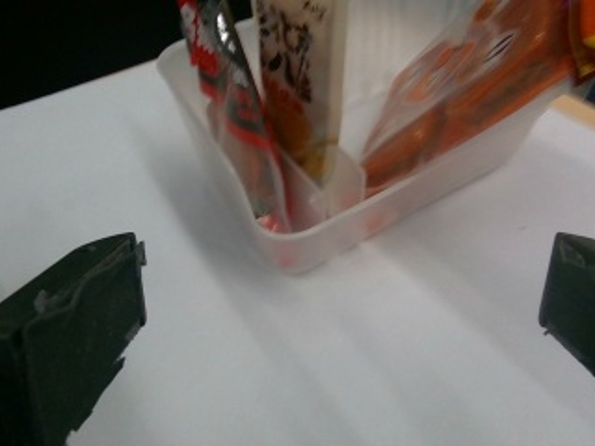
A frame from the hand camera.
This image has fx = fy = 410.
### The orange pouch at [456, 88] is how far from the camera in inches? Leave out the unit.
8.4

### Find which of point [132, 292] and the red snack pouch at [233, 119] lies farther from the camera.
red snack pouch at [233, 119]

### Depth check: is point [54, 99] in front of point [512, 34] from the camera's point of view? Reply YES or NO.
NO.

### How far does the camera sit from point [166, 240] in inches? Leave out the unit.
10.7

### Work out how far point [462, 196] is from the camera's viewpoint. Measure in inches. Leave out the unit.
11.1

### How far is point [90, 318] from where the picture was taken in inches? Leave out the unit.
2.7

